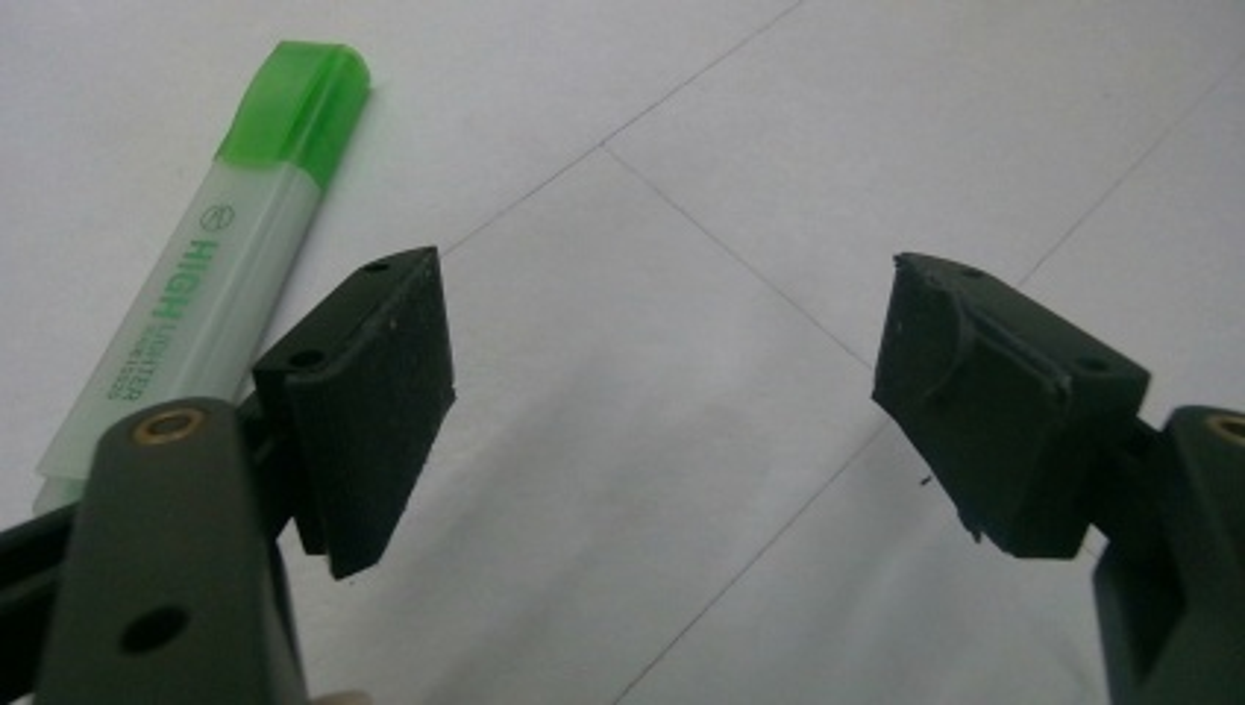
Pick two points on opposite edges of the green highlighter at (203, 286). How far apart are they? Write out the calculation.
Actual size ≈ 2.4 cm
Endpoints: (160, 262), (268, 322)
Size in the image = √((268 - 160)² + (322 - 262)²) = 124 px
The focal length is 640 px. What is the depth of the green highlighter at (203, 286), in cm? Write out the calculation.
Depth = focal length · actual size / size in the image = 640 · 2.4 / 124 = 12.4 cm
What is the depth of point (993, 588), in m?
0.110
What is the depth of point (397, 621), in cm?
11.3
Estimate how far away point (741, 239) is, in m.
0.144
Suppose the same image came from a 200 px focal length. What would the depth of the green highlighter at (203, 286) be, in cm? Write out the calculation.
Depth = focal length · actual size / size in the image = 200 · 2.4 / 124 = 3.9 cm
